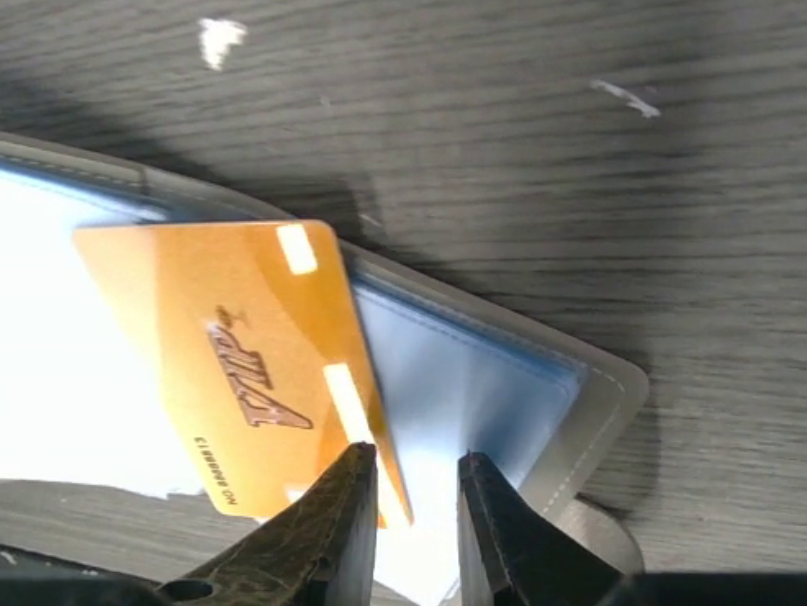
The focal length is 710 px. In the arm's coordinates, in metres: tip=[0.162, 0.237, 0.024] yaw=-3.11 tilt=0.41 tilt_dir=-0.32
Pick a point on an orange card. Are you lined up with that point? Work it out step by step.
Orange card: pixel (225, 354)
Spot straight below the gripper: (420, 457)
Gap right in the picture ~ -0.040 m
Gap up in the picture ~ 0.020 m
Picture right, in the arm's axes = (cos(yaw), sin(yaw)) = (cos(-3.11), sin(-3.11)) = (-1.000, -0.032)
Picture up, in the arm's axes = (-sin(yaw), cos(yaw)) = (0.032, -1.000)
Move = gap right * picture right + gap up * picture up = -0.040 * (-1.000, -0.032) + 0.020 * (0.032, -1.000) = (0.041, -0.019) m
Goal = tip + move = (0.162, 0.237) + (0.041, -0.019) = (0.203, 0.218) m
Distance to move = sqrt(0.041**2 + (-0.019)**2) = 0.045 m
Lined up (within 0.02 m)? 0.045 >= 0.02, so no
